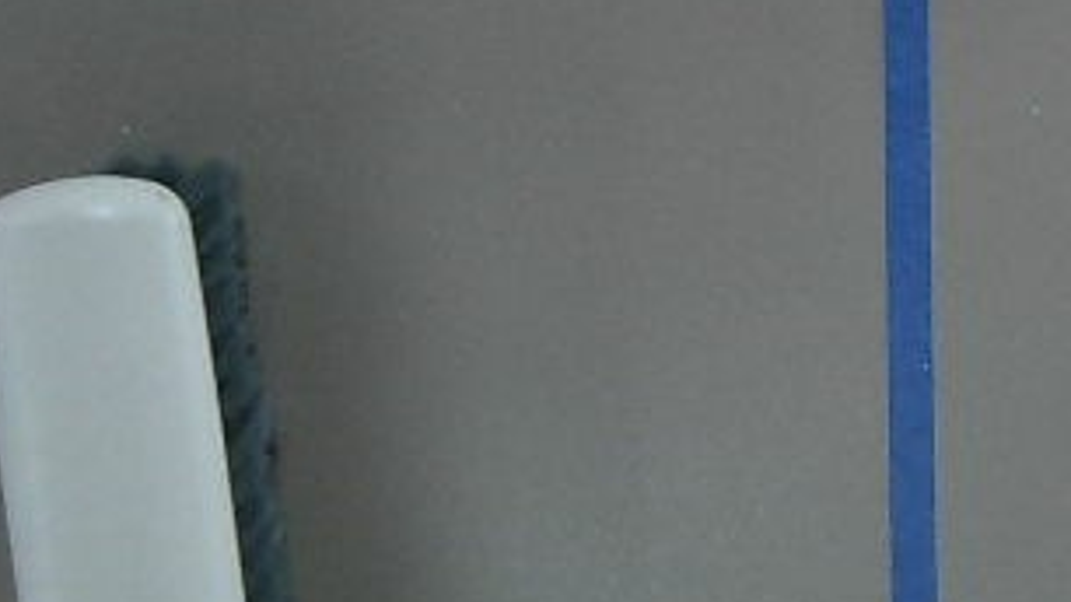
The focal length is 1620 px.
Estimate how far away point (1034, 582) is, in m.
0.353
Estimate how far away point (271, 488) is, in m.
0.341
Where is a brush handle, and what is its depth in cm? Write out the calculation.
Position in the image: (89, 285)
Edges: (18, 601), (240, 570)
Span in the image = sqrt((240 - 18)**2 + (601 - 570)**2) = 224 px
True span ~ 4.0 cm
Depth = focal length * true span / span in the image = 1620 * 4.0 / 224 = 28.9 cm
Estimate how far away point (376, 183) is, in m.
0.340
